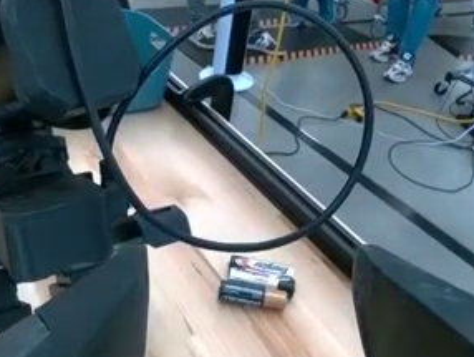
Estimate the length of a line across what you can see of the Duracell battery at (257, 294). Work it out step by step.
True span ~ 5.0 cm
Edge pixels: (219, 289), (288, 299)
Apparent span = sqrt((288 - 219)**2 + (299 - 289)**2) = 70 px
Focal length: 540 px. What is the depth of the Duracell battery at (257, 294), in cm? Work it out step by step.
Distance from the camera = focal length * true span / apparent span = 540 * 5.0 / 70 = 38.6 cm
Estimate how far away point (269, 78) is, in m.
2.783
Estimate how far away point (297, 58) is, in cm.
333.9
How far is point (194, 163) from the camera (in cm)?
54.6
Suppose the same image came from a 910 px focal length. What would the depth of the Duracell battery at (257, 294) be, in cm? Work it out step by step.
Distance from the camera = focal length * true span / apparent span = 910 * 5.0 / 70 = 65.0 cm
